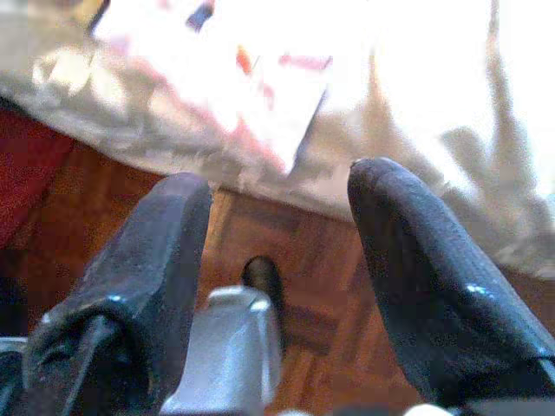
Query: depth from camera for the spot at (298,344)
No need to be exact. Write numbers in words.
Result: six hundred sixty millimetres
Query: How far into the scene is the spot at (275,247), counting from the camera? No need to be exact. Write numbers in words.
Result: six hundred fifty-seven millimetres
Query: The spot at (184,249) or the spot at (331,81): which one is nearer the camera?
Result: the spot at (184,249)
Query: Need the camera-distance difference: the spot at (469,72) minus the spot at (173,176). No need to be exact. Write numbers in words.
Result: one hundred thirty-four millimetres
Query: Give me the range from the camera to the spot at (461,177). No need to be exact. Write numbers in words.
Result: two hundred fifty-four millimetres
